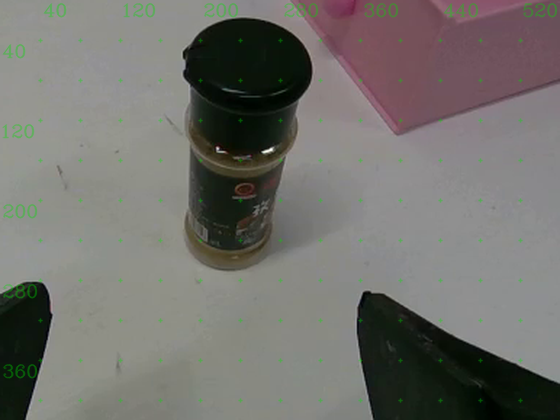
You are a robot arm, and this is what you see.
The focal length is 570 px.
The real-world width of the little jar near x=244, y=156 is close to 36 millimeters.
